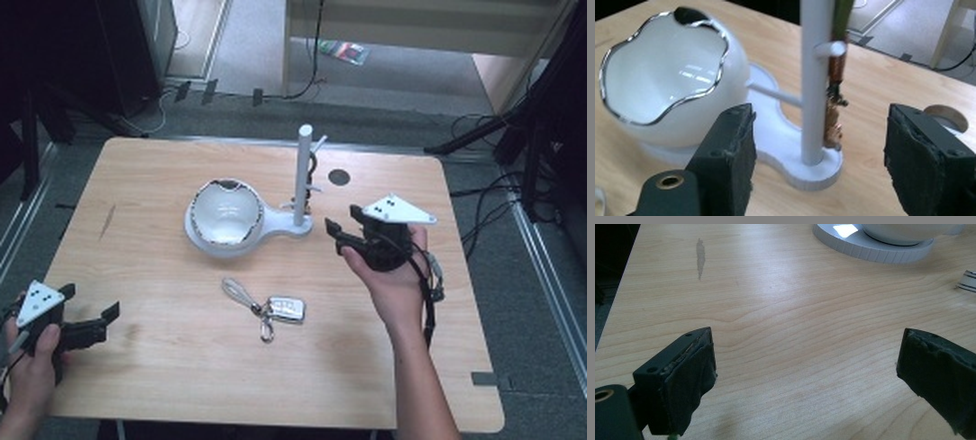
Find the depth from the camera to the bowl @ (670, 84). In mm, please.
approx. 335 mm

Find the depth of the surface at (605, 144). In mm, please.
approx. 326 mm

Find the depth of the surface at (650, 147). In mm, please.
approx. 308 mm

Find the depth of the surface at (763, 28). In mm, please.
approx. 501 mm

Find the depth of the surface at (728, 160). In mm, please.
approx. 71 mm

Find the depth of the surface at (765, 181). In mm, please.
approx. 288 mm

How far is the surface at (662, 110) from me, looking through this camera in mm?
approx. 331 mm

